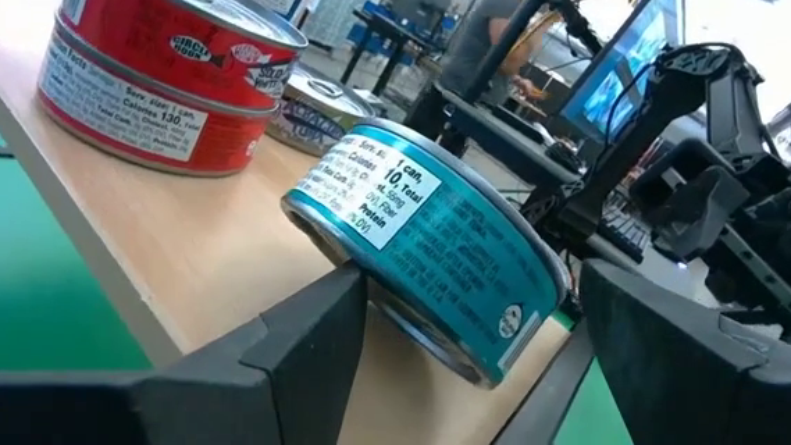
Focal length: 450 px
With respect to the low blue-labelled tin seen at <320, 109>, the light wooden board seen at <99, 235> is positioned to the left in the frame.
The displacement taking the tilted round teal-labelled metal tin seen at <430, 245> to the low blue-labelled tin seen at <320, 109>, expressed in the camera's left/right, up/down and forward/back, is 7 centimeters left, 6 centimeters up and 16 centimeters forward.
In this shot, the vertical image direction of the low blue-labelled tin seen at <320, 109> with respect to the light wooden board seen at <99, 235> is up.
the light wooden board seen at <99, 235> is the destination; in depth from the camera, the low blue-labelled tin seen at <320, 109> goes closer
